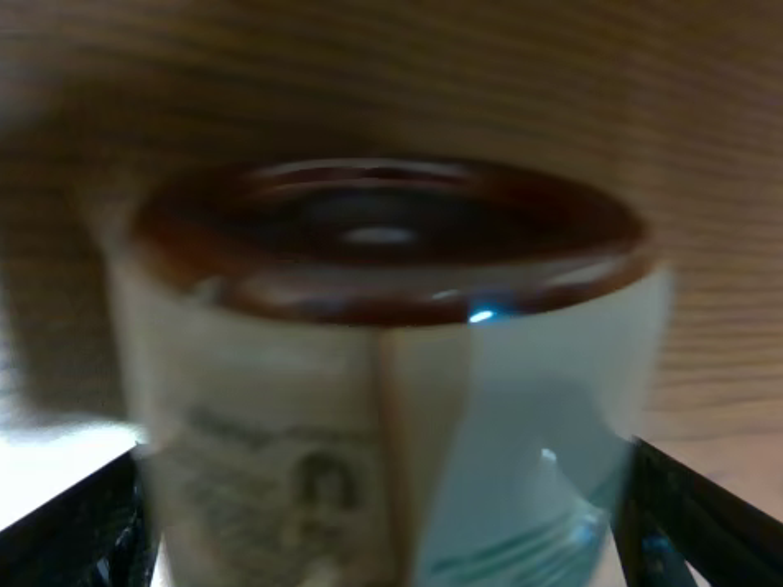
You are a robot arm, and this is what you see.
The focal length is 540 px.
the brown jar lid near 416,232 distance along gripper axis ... 0.037 m
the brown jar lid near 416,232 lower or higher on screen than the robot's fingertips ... higher
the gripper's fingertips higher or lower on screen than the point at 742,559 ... higher
